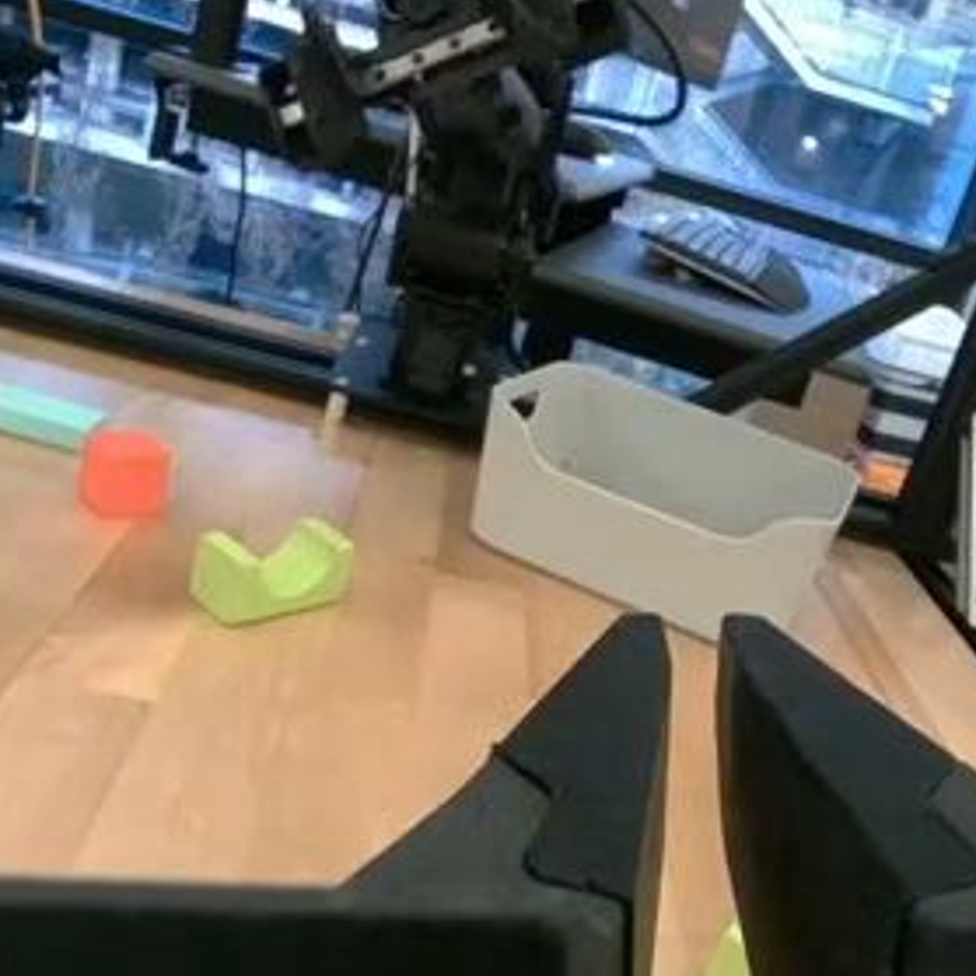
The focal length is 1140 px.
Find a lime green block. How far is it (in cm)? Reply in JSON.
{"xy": [246, 585], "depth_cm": 47.4}
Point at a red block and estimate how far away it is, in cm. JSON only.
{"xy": [124, 460], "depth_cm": 52.8}
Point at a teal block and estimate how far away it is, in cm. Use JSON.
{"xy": [22, 411], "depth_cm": 58.4}
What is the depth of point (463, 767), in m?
0.429
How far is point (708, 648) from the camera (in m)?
0.579
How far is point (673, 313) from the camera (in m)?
1.109
